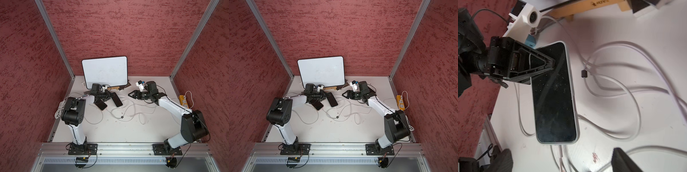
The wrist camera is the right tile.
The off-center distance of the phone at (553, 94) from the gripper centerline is 12 millimeters to the left.
